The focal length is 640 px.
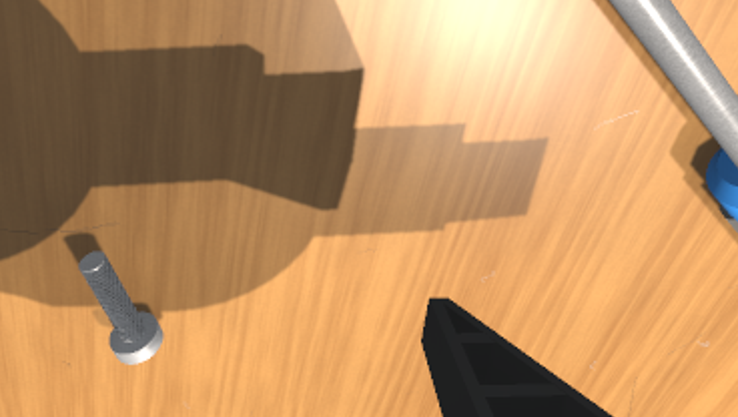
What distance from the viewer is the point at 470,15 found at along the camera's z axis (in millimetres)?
115

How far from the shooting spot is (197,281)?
0.140 m

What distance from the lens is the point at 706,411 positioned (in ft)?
0.696

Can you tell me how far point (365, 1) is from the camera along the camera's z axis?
0.356ft

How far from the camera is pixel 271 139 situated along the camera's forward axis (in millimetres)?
122

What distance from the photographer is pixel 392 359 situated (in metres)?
0.170

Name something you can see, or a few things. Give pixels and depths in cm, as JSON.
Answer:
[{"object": "bolt", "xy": [131, 327], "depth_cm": 13.4}]

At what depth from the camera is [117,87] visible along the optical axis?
107 millimetres

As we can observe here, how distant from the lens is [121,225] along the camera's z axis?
126mm
